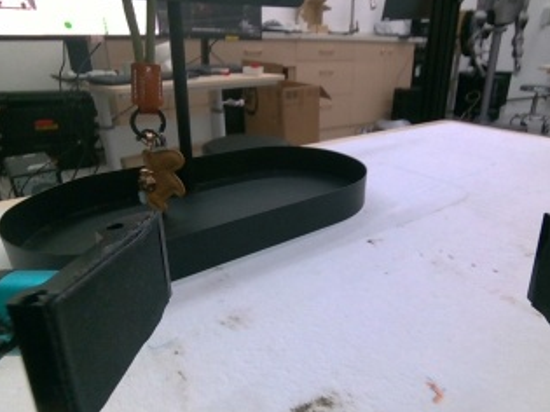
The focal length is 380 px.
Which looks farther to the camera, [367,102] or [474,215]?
[367,102]

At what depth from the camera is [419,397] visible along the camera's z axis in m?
0.158

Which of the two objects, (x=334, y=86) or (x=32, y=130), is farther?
(x=334, y=86)

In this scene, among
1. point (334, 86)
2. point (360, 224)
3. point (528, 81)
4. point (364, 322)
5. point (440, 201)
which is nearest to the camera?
point (364, 322)

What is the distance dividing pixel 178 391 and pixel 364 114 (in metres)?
3.242

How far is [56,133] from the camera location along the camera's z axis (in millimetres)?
2461

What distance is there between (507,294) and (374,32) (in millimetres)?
3560

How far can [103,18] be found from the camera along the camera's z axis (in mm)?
1528

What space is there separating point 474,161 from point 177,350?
1.433 feet

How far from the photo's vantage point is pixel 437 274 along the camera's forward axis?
243 millimetres

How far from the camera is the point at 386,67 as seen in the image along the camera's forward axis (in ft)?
10.421

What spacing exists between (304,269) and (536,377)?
0.463ft

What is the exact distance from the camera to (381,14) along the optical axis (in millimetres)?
3116

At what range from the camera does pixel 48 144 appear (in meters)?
2.453

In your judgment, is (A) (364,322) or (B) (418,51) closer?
(A) (364,322)

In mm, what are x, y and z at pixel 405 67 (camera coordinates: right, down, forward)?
(1178, -1249, 3302)

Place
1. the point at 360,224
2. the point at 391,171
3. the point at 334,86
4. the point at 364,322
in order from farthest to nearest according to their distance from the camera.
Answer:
the point at 334,86 > the point at 391,171 > the point at 360,224 > the point at 364,322

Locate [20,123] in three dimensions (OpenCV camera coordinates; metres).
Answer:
(-1.491, -0.489, 2.369)

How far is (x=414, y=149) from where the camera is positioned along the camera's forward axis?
531 millimetres

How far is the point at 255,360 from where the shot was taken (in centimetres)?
18.3

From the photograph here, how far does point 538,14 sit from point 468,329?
4.657 m

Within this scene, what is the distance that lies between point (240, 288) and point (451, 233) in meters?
0.176

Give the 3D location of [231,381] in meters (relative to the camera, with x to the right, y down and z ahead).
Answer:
(-0.019, 0.079, 0.173)
